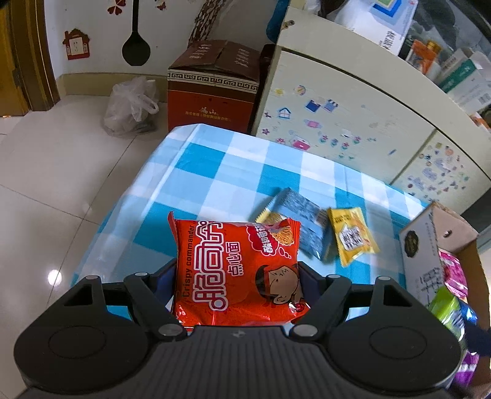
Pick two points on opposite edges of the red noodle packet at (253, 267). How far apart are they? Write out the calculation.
True span ≈ 7.0 cm
Edges: (176, 269), (297, 267)
Span in pixels = √((297 − 176)² + (269 − 267)²) = 121 px
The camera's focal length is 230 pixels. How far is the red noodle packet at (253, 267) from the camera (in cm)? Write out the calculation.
Depth = focal length × true span / span in pixels = 230 × 7.0 / 121 = 13.3 cm
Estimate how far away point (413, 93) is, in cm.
20.7
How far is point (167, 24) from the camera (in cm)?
54.0
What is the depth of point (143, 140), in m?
0.668
